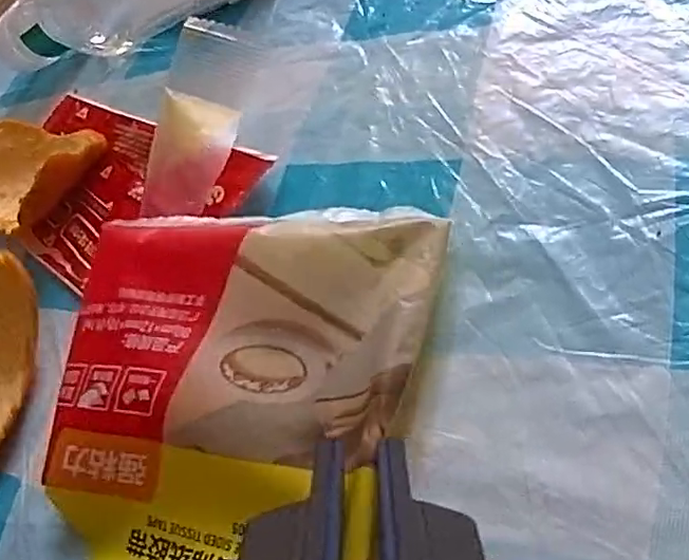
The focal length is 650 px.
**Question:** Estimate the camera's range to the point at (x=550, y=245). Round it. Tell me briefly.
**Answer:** Roughly 6in from the viewpoint.

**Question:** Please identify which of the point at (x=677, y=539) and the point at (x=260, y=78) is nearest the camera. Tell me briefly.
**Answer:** The point at (x=677, y=539) is closest.

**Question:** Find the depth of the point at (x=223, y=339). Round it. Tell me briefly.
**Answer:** Its depth is about 6in.

